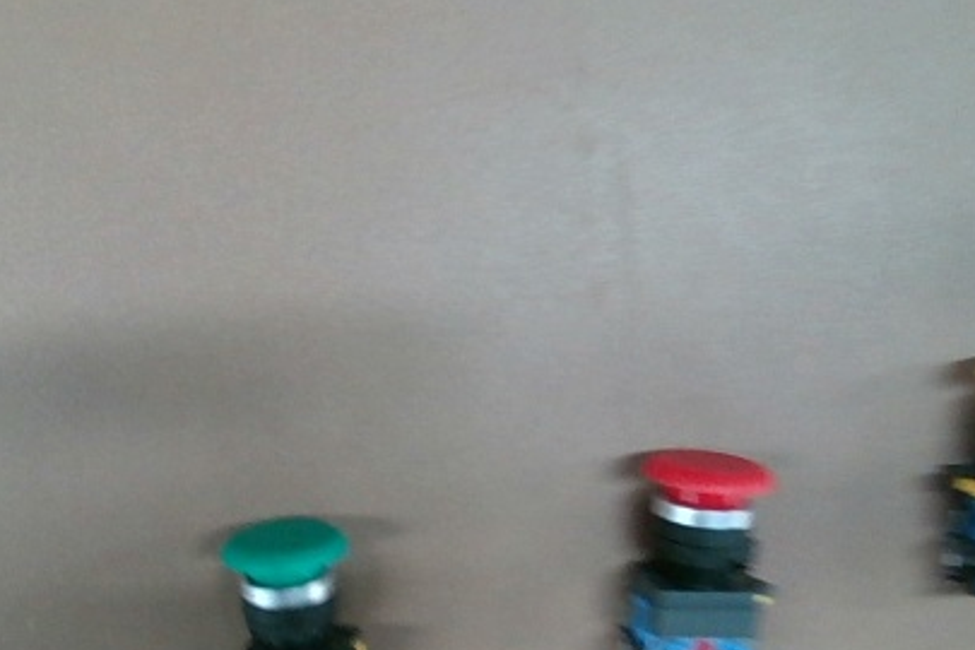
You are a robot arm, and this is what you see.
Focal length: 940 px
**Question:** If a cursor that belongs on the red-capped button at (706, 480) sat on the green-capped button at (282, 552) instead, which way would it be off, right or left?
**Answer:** left

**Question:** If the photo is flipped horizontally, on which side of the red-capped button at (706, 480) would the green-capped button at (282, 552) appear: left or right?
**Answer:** right

